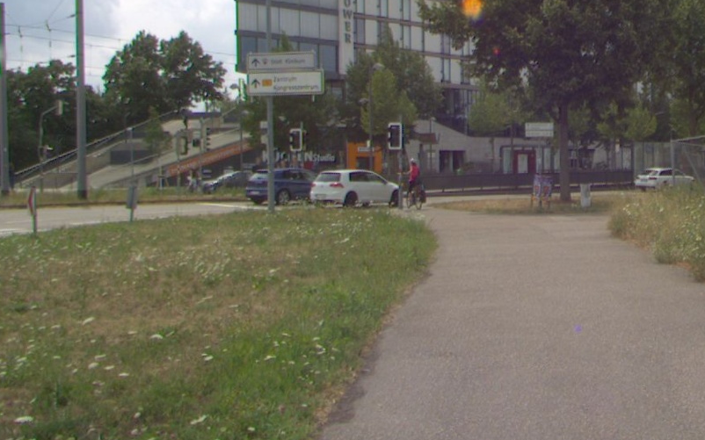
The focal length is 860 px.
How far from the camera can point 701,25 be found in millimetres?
37054

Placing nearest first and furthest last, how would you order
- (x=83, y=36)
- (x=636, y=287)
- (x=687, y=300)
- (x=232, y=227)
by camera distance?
1. (x=687, y=300)
2. (x=636, y=287)
3. (x=232, y=227)
4. (x=83, y=36)

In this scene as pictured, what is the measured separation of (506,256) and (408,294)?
4.18 meters

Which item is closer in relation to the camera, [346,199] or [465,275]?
[465,275]

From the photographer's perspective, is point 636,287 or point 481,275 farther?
point 481,275

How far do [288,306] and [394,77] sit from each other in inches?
2016

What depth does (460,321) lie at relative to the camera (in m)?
8.39

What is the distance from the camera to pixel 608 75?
32900mm

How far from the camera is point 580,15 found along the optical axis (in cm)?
3043

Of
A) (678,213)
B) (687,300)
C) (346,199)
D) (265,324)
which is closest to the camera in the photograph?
(265,324)

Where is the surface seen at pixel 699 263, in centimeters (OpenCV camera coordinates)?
(445, 55, 1054)

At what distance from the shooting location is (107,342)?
740 centimetres

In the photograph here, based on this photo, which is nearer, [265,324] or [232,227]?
[265,324]

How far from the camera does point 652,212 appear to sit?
15259 millimetres

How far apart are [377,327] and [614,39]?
27101mm

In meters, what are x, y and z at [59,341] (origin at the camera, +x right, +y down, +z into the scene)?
(-2.10, 0.85, 6.99)

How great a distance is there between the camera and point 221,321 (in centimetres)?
824

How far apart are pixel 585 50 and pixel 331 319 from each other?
23394mm

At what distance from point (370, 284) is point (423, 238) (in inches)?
237

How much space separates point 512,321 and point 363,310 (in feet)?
4.83

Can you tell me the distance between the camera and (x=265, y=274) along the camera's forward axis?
36.2ft

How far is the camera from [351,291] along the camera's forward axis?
9.65 meters

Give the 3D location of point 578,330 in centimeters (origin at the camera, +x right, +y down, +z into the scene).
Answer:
(201, 96, 750)
